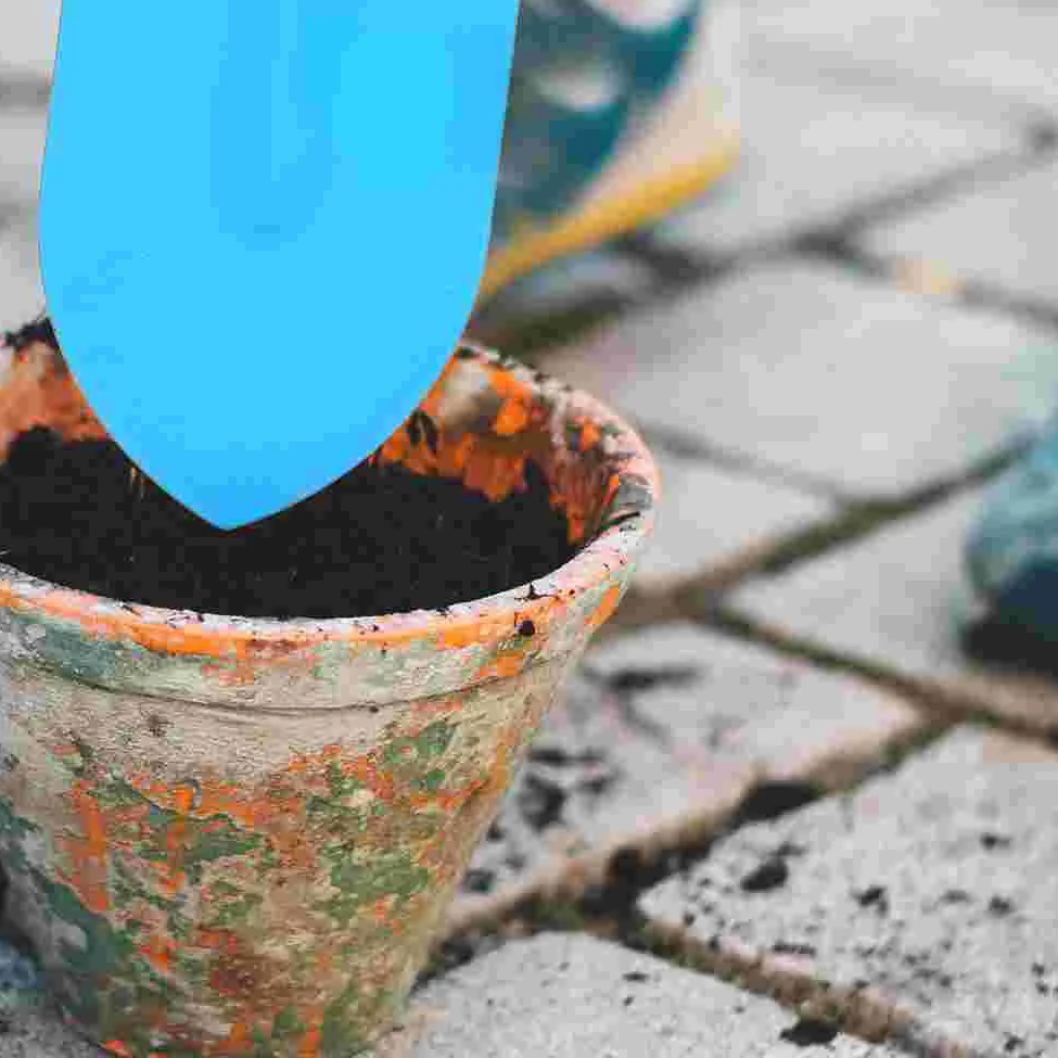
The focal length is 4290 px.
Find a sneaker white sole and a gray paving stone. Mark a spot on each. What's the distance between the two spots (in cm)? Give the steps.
Sneaker white sole: at (649, 160), depth ≈ 126.2 cm
Gray paving stone: at (826, 377), depth ≈ 122.5 cm
Difference across the image ≈ 7.9 cm
Depth difference = 126.2 − 122.5 = 3.7 cm
Straight-line distance = √(difference across the image² + depth difference²) = √(7.9² + 3.7²) = 8.7 cm
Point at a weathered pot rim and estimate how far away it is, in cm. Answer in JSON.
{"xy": [224, 628], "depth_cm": 84.4}
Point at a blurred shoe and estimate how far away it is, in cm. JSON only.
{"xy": [612, 109], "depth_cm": 122.3}
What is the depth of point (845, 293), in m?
1.282
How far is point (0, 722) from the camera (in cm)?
87.9
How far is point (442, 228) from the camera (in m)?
0.901
